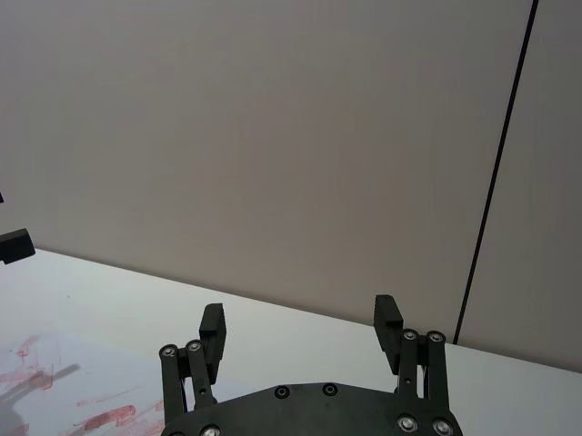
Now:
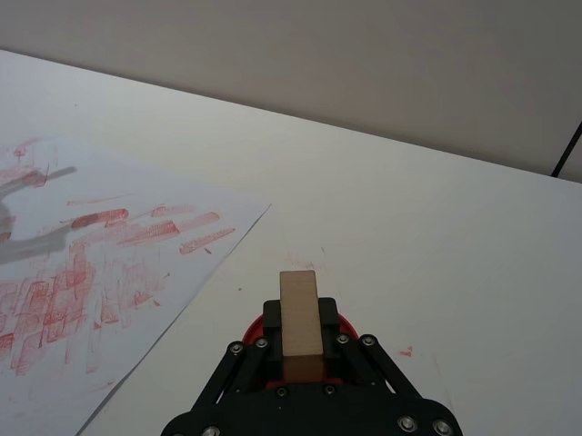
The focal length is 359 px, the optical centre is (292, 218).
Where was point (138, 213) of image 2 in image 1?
[144, 409]
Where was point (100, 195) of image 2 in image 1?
[107, 393]
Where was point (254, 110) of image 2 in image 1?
[227, 296]
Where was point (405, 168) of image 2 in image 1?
[351, 346]
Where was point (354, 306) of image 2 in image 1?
out of view
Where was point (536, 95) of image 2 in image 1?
[432, 287]
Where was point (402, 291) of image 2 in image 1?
out of view
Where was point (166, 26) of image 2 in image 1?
[155, 231]
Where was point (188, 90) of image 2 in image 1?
[168, 277]
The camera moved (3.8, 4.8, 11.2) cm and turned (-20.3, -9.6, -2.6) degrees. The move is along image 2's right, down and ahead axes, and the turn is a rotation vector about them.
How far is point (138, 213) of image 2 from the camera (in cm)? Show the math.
In image 1: (144, 409)
Lens distortion: small
Without the rotation = (144, 409) rotated by (20.3, 9.6, 2.6) degrees = (218, 257)
Parallax in x = 218 − 138 = 80 px
Pixels from centre = 218 − 292 = -74 px
Depth = (focal length × move right − pixels from centre × move ahead) ÷ parallax = (359 × 3.8 − (-74) × 11.2) ÷ 80 = (1364.2 − (-828.8)) ÷ 80 = 2193 ÷ 80 = 27.4 cm
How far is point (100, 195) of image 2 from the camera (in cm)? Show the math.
In image 1: (107, 393)
Lens distortion: small
Without the rotation = (107, 393) rotated by (20.3, 9.6, 2.6) degrees = (187, 242)
Parallax in x = 187 − 100 = 87 px
Pixels from centre = 187 − 292 = -105 px
Depth = (focal length × move right − pixels from centre × move ahead) ÷ parallax = (359 × 3.8 − (-105) × 11.2) ÷ 87 = (1364.2 − (-1176)) ÷ 87 = 2540.2 ÷ 87 = 29.2 cm
